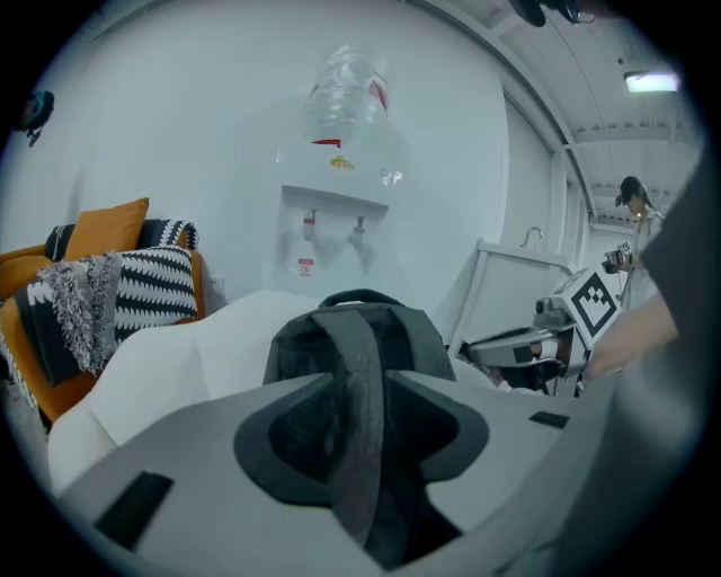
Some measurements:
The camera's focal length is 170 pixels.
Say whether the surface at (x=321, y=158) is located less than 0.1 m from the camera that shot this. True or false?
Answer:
false
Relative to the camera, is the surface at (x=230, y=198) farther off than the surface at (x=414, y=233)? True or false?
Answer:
false
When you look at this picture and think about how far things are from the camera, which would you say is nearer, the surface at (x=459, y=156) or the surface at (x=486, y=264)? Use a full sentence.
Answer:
Between the surface at (x=486, y=264) and the surface at (x=459, y=156), the nearer to the camera turns out to be the surface at (x=459, y=156).
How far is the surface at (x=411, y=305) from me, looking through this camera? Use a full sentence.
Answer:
Measured from the camera, the surface at (x=411, y=305) is 0.862 m away.
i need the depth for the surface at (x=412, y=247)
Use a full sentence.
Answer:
The camera depth at the surface at (x=412, y=247) is 0.771 m.
